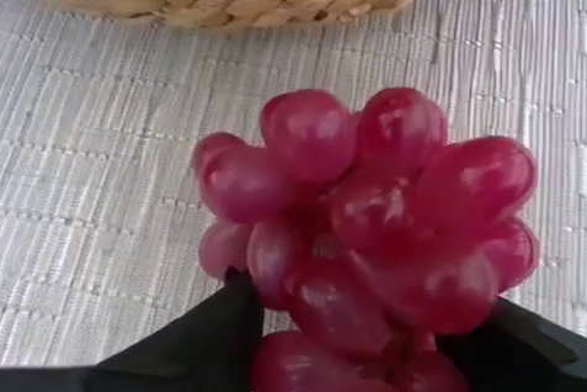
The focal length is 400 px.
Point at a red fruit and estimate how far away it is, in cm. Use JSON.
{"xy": [476, 181], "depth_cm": 8.0}
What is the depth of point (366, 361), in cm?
8.1
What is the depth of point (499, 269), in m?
0.083
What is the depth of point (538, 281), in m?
0.122
